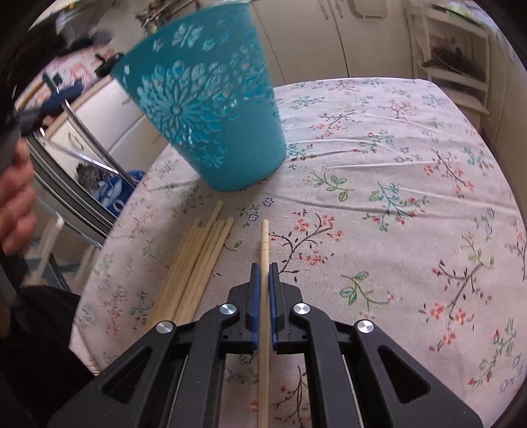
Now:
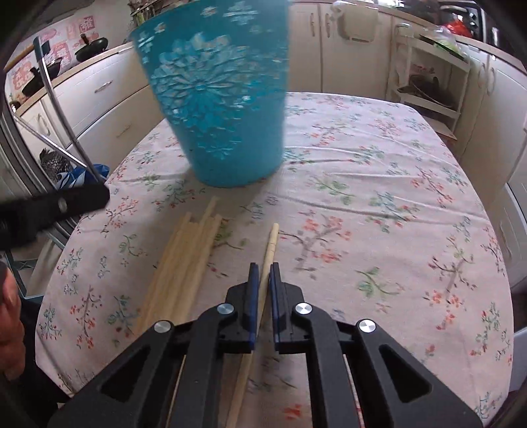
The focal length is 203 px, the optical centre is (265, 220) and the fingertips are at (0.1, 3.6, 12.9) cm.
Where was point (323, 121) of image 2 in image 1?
[331, 109]
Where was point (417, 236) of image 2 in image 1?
[422, 235]
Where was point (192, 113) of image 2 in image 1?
[178, 132]
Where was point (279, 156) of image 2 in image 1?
[281, 154]
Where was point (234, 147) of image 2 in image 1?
[224, 155]
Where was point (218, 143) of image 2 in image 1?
[209, 154]
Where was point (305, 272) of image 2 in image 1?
[290, 275]
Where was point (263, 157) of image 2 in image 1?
[257, 159]
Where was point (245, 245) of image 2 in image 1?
[239, 247]
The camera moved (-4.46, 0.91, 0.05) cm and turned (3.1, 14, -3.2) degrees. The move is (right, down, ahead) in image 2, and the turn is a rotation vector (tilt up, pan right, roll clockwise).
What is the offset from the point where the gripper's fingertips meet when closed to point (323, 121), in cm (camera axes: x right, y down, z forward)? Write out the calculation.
Same point in image 1: (331, 109)
Lens distortion: too large to triangulate
Estimated depth ≈ 24.8 cm
Right of the camera ≈ 8.1 cm
Down from the camera ≈ -13.7 cm
Offset = (right, down, depth) - fingertips = (8.1, -13.7, 24.8) - (0.1, 3.6, 12.9) = (8.0, -17.3, 11.9) cm
Would closing now pinch that exact spot? no
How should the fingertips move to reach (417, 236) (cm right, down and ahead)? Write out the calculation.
Same point in image 1: (422, 235)
Lens distortion: too large to triangulate
Estimated depth ≈ 12.9 cm
Right of the camera ≈ 12.3 cm
Down from the camera ≈ 1.3 cm
Offset = (right, down, depth) - fingertips = (12.3, 1.3, 12.9) - (0.1, 3.6, 12.9) = (12.2, -2.3, 0.0) cm
Would closing now pinch that exact spot? no
